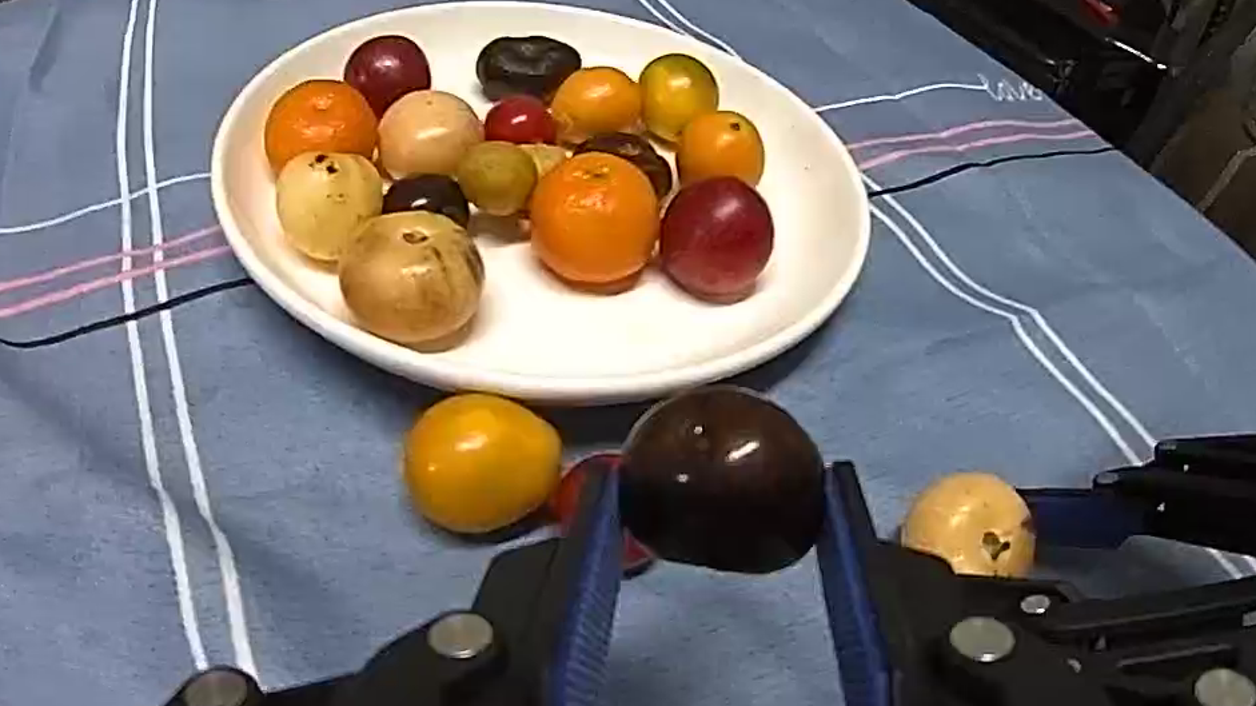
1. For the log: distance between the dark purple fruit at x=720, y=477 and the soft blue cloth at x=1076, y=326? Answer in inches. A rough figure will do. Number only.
11
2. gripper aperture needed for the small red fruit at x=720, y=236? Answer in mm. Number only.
39
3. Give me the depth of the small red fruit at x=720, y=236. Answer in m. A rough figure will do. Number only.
0.28
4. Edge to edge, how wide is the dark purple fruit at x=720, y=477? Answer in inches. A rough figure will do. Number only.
1
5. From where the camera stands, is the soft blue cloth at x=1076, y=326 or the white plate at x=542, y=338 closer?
white plate
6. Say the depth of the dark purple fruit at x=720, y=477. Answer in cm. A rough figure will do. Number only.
11
